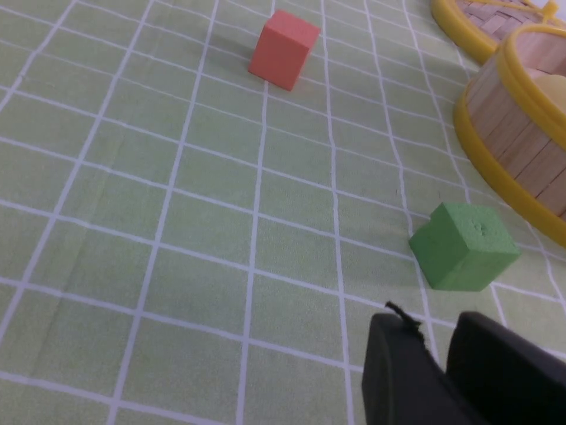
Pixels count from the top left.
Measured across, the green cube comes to 49 millimeters.
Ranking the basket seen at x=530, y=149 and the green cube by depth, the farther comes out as the basket.
